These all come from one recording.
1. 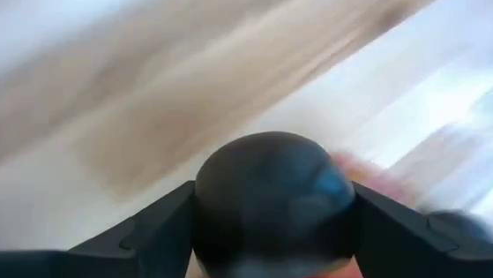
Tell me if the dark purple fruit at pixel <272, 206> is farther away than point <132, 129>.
No
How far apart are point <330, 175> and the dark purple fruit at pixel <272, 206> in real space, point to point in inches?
Approximately 0.8 in
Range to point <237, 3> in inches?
Approximately 5.4 in
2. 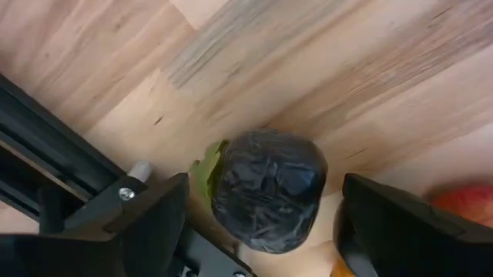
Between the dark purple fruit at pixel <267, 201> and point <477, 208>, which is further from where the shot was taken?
Point <477, 208>
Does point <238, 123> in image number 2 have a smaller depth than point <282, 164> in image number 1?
No
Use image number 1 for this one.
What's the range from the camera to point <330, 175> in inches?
Approximately 3.5 in
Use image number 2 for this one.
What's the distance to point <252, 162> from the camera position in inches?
Approximately 4.2 in
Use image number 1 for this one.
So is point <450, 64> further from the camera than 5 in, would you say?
Yes
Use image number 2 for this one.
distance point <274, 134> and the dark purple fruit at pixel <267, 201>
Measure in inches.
Approximately 1.2 in
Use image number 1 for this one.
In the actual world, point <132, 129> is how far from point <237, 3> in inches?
Approximately 3.1 in
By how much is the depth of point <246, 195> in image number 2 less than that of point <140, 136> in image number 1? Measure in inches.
1.1 in
